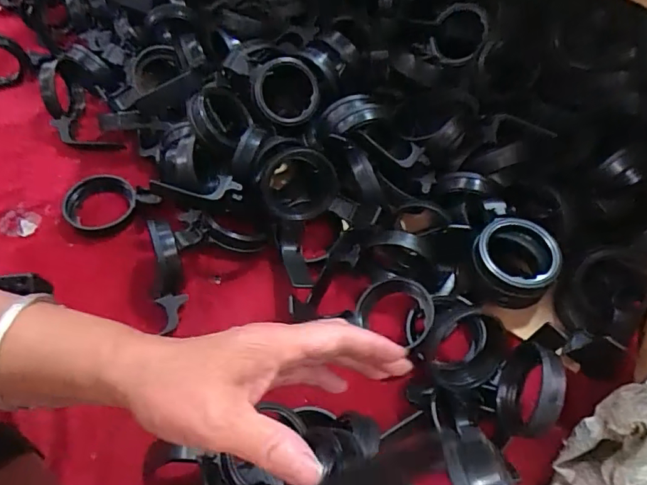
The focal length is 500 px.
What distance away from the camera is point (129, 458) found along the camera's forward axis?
0.42 metres

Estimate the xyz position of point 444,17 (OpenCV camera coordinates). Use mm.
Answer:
(134, -249, 544)

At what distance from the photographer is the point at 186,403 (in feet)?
0.73

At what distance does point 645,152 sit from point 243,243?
410 millimetres

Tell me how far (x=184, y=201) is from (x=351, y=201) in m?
0.17

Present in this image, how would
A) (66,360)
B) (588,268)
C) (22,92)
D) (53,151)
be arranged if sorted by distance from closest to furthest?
(66,360)
(588,268)
(53,151)
(22,92)

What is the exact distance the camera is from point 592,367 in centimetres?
45.9

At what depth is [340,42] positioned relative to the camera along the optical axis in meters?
0.53

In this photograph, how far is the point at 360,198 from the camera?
19.83 inches

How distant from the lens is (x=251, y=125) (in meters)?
0.51

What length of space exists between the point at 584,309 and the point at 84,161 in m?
0.56

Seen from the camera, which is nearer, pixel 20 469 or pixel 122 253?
pixel 20 469

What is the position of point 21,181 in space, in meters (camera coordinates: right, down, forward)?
(-0.346, -0.070, 0.571)

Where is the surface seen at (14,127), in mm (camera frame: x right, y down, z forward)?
(-386, -144, 623)

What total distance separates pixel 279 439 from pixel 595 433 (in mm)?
270

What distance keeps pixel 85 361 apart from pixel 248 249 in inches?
10.13

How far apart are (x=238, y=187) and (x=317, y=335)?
27.5 cm

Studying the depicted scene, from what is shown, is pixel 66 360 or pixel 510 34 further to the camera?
pixel 510 34

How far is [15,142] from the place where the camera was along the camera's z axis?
23.90 inches

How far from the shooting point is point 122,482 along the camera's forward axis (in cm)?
40.5

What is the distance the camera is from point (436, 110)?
506 millimetres

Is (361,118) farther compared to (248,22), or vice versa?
(248,22)

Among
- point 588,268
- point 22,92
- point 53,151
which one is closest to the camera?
point 588,268
